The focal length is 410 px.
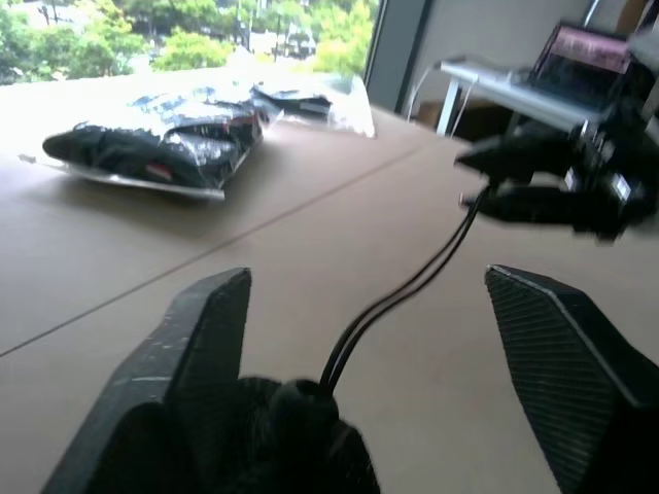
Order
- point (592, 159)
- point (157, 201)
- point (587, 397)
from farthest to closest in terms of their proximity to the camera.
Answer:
point (157, 201)
point (592, 159)
point (587, 397)

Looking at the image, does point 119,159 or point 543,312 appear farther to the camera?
point 119,159

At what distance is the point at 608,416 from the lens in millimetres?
61

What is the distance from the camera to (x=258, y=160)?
41.2 centimetres

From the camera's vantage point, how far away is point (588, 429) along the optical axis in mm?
64

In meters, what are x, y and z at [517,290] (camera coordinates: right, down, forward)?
(0.041, 0.009, 0.088)

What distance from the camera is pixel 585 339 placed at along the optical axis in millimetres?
67

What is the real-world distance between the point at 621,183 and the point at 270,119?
388 mm

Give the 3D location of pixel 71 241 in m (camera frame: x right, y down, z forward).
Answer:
(-0.168, -0.006, 0.262)

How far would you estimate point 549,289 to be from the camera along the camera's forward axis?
78 mm

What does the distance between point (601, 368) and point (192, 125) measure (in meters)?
0.371

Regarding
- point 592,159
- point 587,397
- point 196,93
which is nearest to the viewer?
point 587,397

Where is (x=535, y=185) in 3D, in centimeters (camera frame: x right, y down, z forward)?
(11.0, -3.5, 21.6)

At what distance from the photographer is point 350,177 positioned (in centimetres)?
42.9

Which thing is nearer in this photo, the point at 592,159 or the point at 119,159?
the point at 592,159

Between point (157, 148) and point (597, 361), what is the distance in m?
0.337

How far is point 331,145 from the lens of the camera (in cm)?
49.8

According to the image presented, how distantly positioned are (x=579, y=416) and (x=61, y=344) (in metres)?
0.221

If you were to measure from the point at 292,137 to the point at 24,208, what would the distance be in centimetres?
29.3

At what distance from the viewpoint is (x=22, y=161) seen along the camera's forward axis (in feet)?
1.078

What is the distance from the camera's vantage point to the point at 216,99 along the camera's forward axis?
1.469ft

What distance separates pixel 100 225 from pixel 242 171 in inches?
5.51

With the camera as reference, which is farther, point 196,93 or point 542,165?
point 196,93
